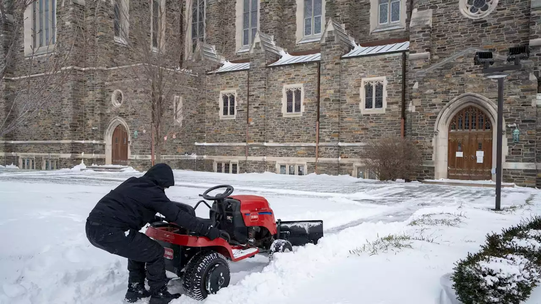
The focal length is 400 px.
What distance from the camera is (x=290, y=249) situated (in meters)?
4.98

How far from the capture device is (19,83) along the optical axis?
1689 centimetres

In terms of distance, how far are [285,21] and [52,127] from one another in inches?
638

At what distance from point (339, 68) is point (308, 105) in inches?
97.9

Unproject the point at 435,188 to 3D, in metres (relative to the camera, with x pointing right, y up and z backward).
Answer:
(6.06, -1.35, -14.63)

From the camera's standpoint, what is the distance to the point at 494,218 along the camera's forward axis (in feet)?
25.3

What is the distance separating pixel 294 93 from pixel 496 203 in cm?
1346

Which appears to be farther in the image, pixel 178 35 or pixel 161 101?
pixel 178 35

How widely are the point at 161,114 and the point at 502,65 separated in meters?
8.63

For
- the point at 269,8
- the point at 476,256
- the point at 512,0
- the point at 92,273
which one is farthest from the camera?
the point at 269,8

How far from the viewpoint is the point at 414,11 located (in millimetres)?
17578

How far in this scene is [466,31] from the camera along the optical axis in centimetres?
1664

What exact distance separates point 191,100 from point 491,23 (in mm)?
16440

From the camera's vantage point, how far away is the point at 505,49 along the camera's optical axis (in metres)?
15.9

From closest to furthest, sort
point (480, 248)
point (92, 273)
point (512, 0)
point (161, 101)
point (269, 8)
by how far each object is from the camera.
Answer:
point (92, 273) < point (480, 248) < point (161, 101) < point (512, 0) < point (269, 8)

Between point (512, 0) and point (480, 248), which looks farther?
point (512, 0)

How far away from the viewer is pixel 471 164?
16.4 metres

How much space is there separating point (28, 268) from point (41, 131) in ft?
82.6

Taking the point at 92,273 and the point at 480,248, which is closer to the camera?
the point at 92,273

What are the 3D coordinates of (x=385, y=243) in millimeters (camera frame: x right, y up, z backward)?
(1584, -1264, -5465)

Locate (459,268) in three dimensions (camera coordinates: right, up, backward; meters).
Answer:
(1.63, -1.01, -3.44)

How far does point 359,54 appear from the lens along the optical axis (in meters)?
19.6

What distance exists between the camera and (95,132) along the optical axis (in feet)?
80.5
